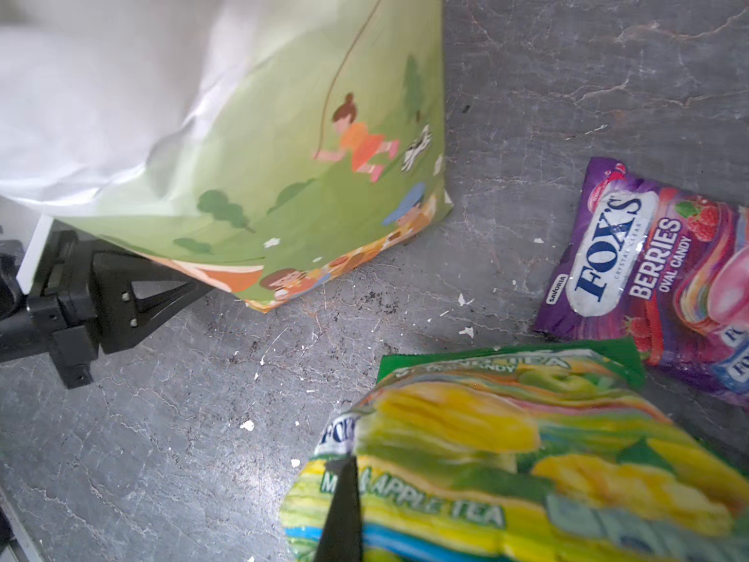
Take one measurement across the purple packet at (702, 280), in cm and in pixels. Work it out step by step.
Actual span ≈ 10.7 cm
Opposite edges: (671, 372), (728, 205)
Span in the image = sqrt((728 - 671)^2 + (372 - 205)^2) = 176 px
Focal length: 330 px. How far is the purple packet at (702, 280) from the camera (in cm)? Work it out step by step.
Depth = focal length * actual span / span in the image = 330 * 10.7 / 176 = 20.1 cm
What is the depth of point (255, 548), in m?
0.252
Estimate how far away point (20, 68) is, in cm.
6.5
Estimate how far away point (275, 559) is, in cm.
24.6
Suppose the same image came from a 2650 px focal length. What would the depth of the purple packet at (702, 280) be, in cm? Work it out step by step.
Depth = focal length * actual span / span in the image = 2650 * 10.7 / 176 = 161.1 cm
